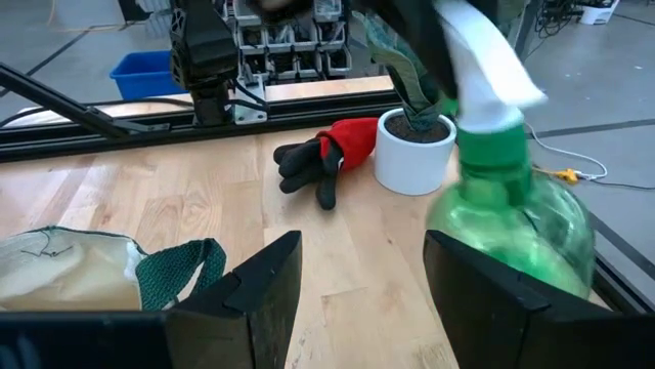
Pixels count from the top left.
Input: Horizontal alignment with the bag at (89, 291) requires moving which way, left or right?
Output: Left.
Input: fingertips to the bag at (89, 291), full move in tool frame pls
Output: Left 0.137 metres, down 0.057 metres, forward 0.047 metres.
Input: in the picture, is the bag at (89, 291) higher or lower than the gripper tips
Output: Lower.
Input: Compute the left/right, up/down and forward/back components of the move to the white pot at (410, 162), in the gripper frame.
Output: Right 0.083 metres, down 0.054 metres, forward 0.276 metres.
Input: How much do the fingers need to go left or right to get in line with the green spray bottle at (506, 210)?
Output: Right 0.078 metres.
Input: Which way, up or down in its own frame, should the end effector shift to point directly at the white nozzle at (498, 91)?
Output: Up.
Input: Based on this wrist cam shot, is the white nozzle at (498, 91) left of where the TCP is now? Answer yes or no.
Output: No.
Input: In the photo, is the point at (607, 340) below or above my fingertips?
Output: Below.
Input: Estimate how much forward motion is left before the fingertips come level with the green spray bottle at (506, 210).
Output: 0.056 metres.
